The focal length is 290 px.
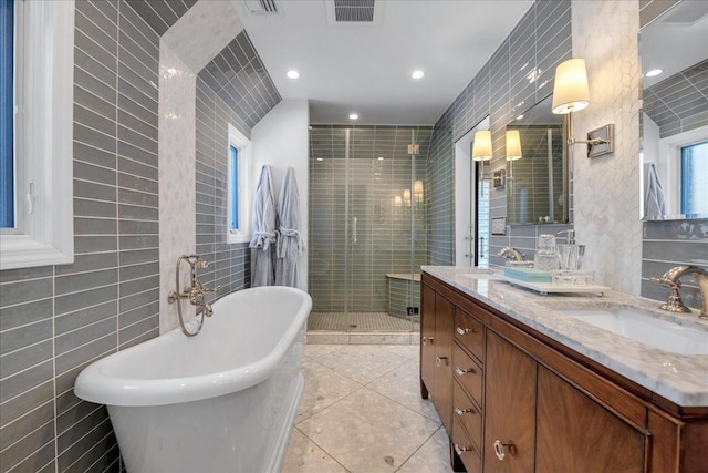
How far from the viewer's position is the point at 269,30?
6.62ft

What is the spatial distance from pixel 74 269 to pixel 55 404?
0.44 meters

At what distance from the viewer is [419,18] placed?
73.3 inches

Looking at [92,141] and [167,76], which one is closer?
[92,141]

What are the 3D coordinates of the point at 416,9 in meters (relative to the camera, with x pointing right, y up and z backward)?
(0.38, 1.40, -1.79)

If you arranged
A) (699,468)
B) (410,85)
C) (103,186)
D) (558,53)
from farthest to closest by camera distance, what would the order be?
1. (410,85)
2. (558,53)
3. (103,186)
4. (699,468)

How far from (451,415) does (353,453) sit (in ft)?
1.82

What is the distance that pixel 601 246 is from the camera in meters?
1.30

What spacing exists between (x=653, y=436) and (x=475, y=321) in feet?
2.24

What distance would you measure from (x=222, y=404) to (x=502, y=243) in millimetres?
2012

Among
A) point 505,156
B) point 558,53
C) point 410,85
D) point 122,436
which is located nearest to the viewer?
point 122,436

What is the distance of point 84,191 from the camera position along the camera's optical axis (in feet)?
3.52

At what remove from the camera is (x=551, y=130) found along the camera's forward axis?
161cm

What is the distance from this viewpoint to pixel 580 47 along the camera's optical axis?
1428 mm

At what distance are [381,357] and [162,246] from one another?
2.00 meters

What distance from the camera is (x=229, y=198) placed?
99.3 inches

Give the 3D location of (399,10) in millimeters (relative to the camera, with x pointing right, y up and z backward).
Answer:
(284, 1397, -1798)

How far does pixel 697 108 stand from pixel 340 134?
2908 millimetres

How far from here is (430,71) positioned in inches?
97.1

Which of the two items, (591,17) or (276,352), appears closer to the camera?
(276,352)

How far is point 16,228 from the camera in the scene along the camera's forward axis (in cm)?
90

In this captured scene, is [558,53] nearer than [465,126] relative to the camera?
Yes

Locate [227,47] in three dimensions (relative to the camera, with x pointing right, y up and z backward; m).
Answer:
(-0.87, 1.30, -1.99)
